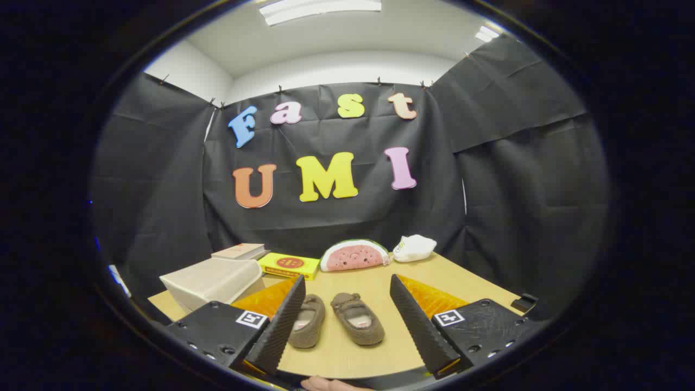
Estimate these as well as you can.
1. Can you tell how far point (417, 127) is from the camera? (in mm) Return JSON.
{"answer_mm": 1073}
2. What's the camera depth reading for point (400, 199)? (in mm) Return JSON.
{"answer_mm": 1075}
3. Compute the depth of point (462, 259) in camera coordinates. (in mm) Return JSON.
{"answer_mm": 1005}
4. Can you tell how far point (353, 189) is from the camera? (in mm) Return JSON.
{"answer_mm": 1070}
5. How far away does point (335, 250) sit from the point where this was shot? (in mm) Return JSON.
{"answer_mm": 722}
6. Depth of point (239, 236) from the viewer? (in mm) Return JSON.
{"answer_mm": 980}
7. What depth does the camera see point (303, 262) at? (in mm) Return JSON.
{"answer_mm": 721}
